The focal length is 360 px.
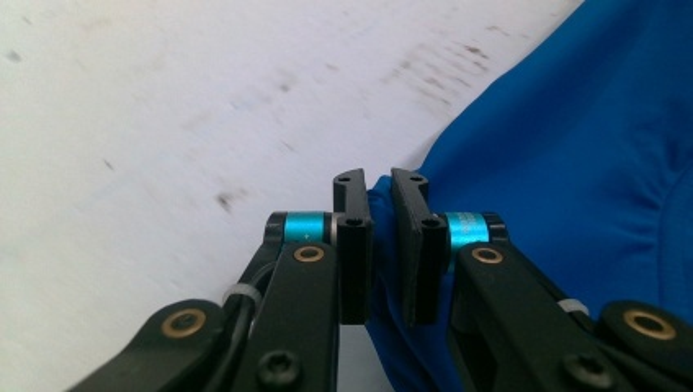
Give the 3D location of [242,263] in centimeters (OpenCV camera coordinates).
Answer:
(-4.2, 2.8, 14.4)

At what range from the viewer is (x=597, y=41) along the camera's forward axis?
0.202m

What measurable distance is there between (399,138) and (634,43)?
15.5 centimetres

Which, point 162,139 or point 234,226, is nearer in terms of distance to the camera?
point 234,226

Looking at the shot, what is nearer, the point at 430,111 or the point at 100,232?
the point at 100,232

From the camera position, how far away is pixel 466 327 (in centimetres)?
7.5

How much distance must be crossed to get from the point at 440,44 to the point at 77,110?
0.212 m

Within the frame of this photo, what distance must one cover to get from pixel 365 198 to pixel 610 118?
174 millimetres

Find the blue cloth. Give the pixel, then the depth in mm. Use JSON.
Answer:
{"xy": [572, 164], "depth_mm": 175}

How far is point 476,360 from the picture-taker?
0.071 metres

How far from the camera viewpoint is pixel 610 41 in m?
0.204

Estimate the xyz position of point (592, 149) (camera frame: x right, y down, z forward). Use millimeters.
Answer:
(126, -24, 180)

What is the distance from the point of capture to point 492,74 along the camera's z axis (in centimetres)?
21.9

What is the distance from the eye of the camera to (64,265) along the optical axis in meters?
0.138

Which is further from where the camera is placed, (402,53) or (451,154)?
(402,53)

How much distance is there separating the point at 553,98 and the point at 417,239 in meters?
0.151

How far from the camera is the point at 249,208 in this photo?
15.8 centimetres

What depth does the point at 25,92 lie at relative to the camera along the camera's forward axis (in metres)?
0.183
